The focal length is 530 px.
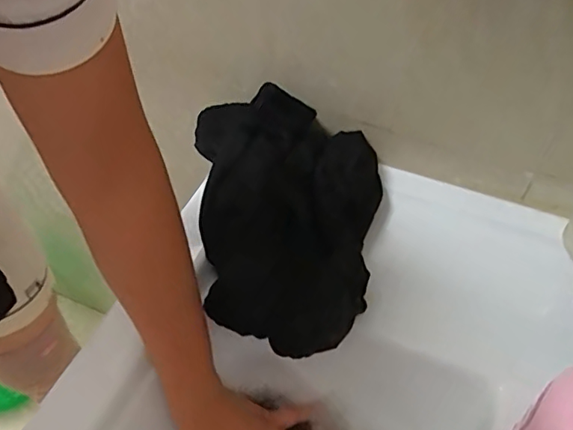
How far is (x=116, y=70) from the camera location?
34.4cm

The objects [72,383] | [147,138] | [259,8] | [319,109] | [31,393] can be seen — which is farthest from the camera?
[31,393]

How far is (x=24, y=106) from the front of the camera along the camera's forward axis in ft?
1.112

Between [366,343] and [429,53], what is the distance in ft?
0.930

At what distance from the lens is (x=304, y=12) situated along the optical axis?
0.524 m

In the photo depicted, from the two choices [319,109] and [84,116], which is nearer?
[84,116]

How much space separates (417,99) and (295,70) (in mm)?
132

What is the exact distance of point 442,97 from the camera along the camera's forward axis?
532 millimetres

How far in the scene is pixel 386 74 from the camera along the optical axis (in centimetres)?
53.5

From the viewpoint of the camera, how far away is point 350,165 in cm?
56.4

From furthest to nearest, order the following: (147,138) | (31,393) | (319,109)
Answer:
(31,393) → (319,109) → (147,138)

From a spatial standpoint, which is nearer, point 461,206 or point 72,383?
point 72,383

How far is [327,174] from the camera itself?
54.8cm

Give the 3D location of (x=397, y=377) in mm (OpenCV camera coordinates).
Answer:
(109, 159, 524)

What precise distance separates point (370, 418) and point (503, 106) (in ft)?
1.091

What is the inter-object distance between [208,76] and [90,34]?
32.3cm

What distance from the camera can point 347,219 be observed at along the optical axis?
55.0 cm

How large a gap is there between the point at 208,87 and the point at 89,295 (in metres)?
0.897

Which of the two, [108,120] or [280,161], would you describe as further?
[280,161]

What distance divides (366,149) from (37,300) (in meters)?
0.459

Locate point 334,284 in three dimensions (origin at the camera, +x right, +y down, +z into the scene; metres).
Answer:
(0.046, 0.065, 0.504)

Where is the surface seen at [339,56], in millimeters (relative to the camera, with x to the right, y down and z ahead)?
(54, -160, 543)

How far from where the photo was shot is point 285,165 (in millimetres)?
542
